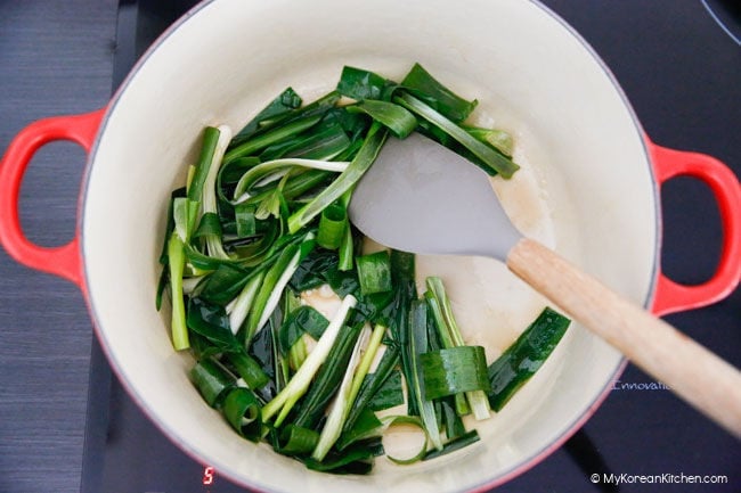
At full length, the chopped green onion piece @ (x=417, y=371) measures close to 7.0 cm.
